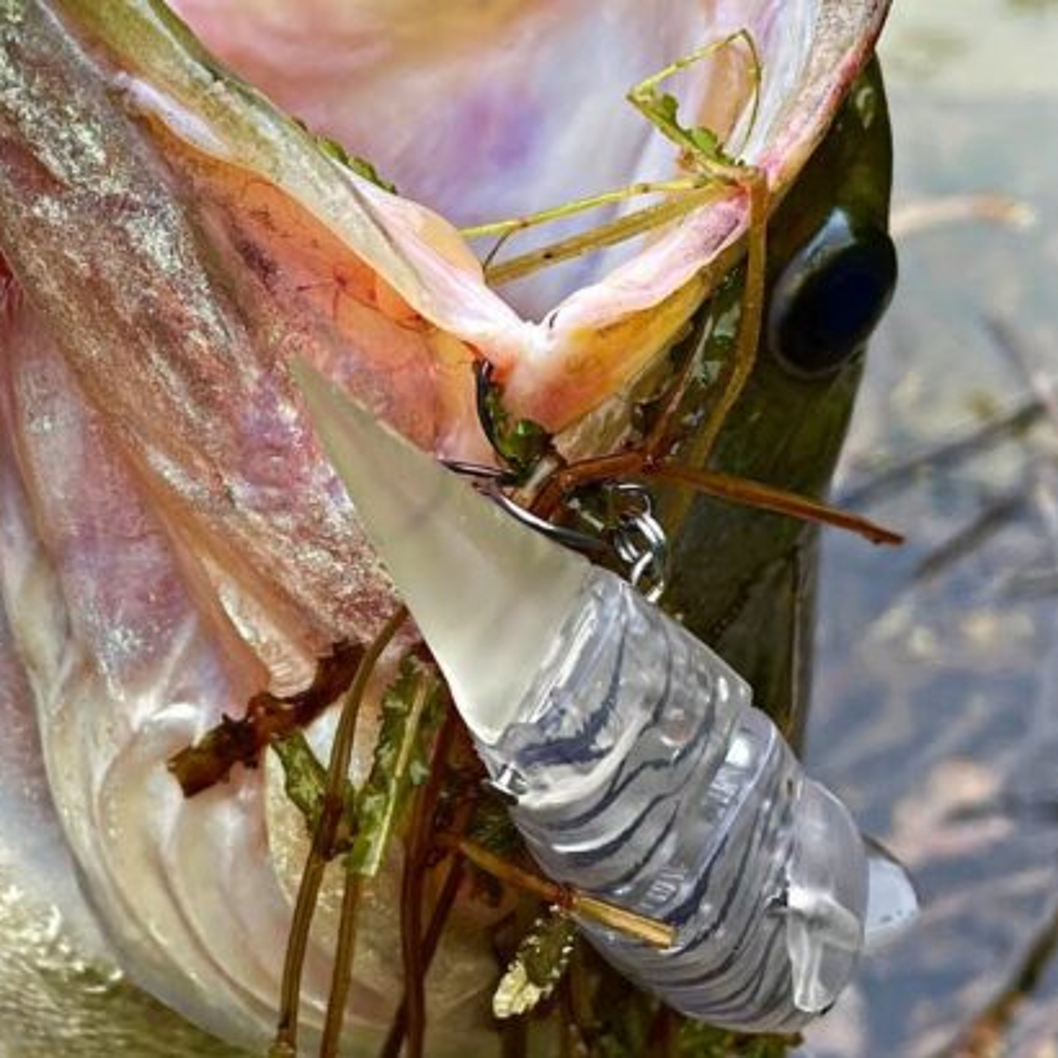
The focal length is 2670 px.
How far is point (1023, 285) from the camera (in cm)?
73.1
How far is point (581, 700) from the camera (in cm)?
23.8
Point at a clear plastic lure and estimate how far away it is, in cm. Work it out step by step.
Location: (623, 747)
Edges: (298, 370), (839, 989)
Size in pixels = sqrt((839 - 298)^2 + (989 - 370)^2) = 822 px
Real size ≈ 7.6 cm
Depth = focal length * real size / size in pixels = 2670 * 7.6 / 822 = 24.7 cm
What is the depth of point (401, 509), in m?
0.23
